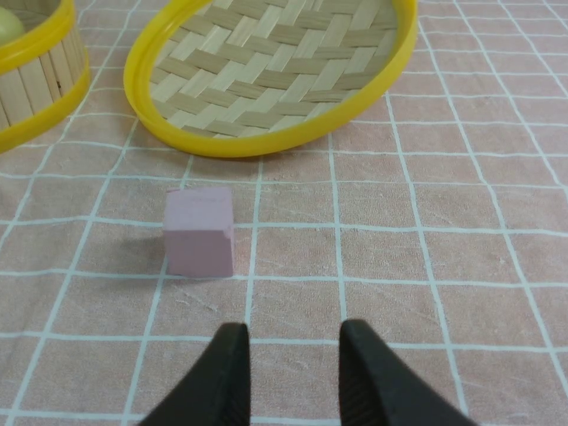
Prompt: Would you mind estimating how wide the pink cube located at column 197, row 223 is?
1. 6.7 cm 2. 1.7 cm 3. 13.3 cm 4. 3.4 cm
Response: 4. 3.4 cm

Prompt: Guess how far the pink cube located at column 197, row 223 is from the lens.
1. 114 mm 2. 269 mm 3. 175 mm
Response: 2. 269 mm

